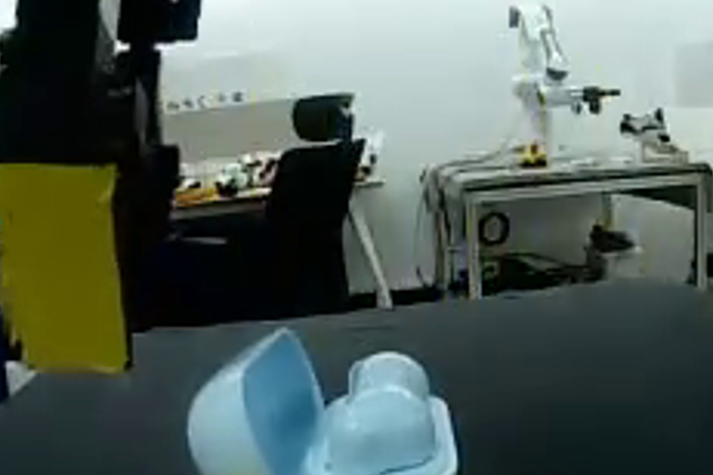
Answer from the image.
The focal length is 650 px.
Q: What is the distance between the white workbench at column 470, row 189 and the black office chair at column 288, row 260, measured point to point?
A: 676 millimeters
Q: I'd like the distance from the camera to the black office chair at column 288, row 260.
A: 2103 millimeters
